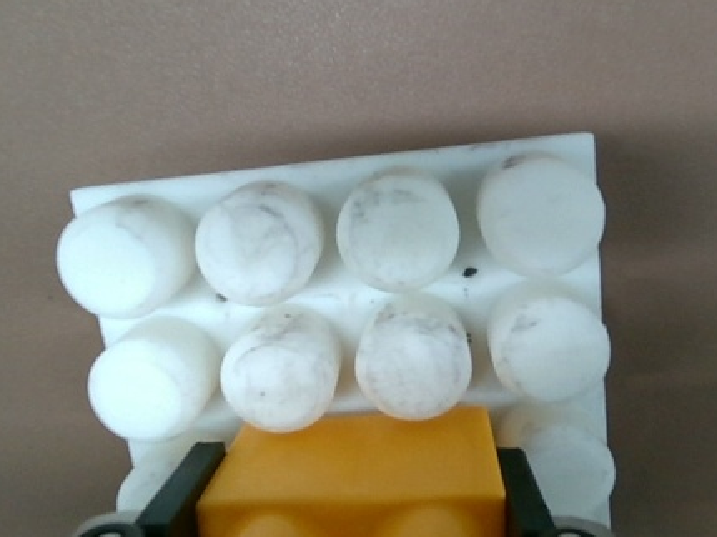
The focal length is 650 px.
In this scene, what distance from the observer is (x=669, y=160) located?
0.150 metres

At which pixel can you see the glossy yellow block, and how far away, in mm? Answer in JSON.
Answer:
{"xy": [355, 507], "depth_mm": 120}

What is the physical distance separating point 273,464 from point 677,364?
10.7 cm

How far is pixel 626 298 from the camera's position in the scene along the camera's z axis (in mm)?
161

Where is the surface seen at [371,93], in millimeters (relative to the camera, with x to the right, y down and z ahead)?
(3, -41, 151)

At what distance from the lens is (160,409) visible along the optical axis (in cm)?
14.5

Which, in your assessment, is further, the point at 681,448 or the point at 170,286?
the point at 681,448

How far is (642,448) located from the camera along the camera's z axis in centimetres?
17.4

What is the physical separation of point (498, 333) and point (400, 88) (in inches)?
2.41

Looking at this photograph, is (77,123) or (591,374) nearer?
(591,374)

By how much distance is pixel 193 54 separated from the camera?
15.2 centimetres

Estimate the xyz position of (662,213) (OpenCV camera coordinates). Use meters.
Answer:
(0.075, -0.014, 0.154)

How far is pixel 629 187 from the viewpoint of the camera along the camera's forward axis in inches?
6.02

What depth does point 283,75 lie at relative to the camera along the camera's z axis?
0.151 m

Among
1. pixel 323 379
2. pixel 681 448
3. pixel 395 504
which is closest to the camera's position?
pixel 395 504

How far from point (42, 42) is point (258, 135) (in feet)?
0.181

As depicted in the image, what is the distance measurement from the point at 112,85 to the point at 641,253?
0.136 metres

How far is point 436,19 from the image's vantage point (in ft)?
0.475
